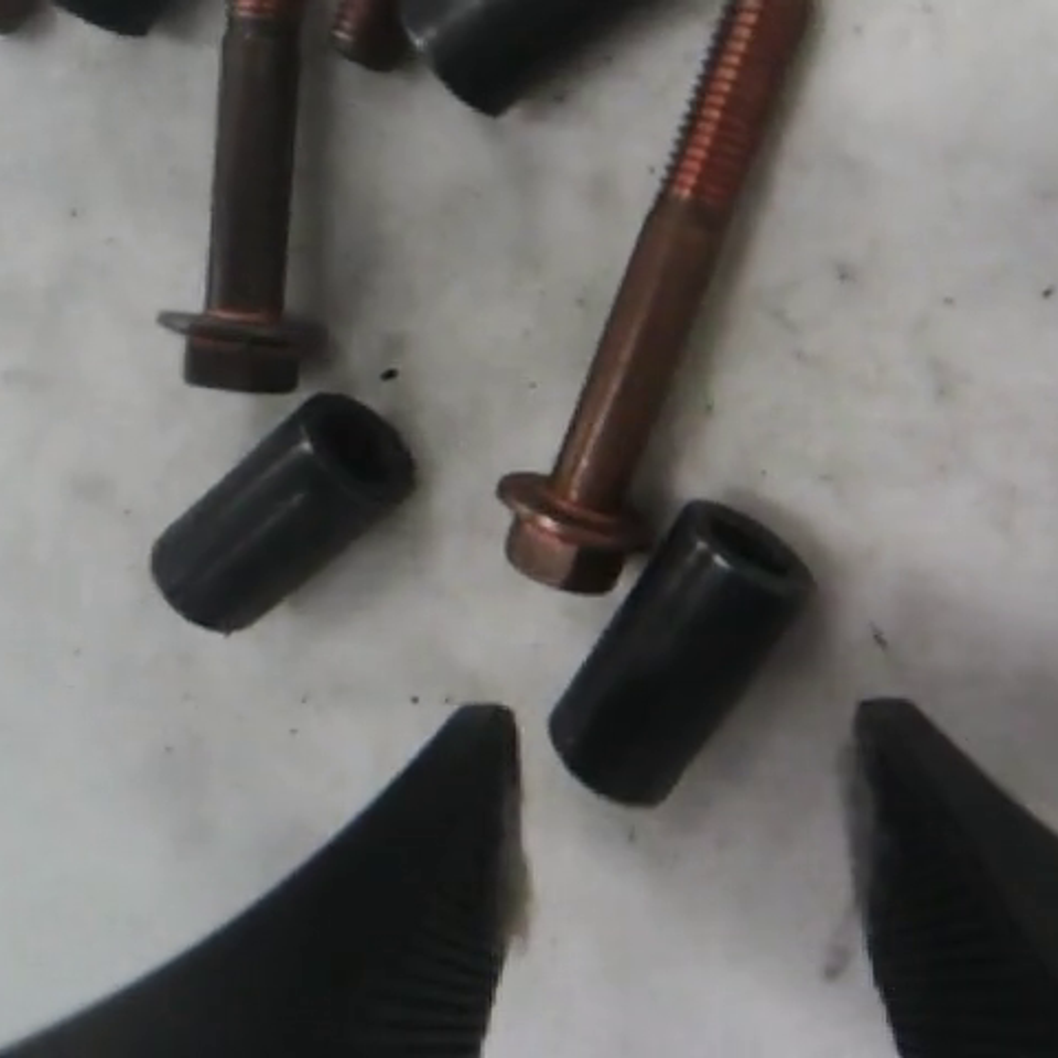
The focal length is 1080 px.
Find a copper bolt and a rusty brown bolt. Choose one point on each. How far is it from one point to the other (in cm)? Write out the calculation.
Copper bolt: pixel (574, 538), depth ≈ 12.7 cm
Rusty brown bolt: pixel (245, 347), depth ≈ 14.2 cm
Difference in the image plane ≈ 5.1 cm
Depth difference = 14.2 - 12.7 = 1.5 cm
Distance = √(difference in the image plane² + depth difference²) = √(5.1² + 1.5²) = 5.3 cm
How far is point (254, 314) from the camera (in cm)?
14.3
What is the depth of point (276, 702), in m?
0.165
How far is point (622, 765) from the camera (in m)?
0.129
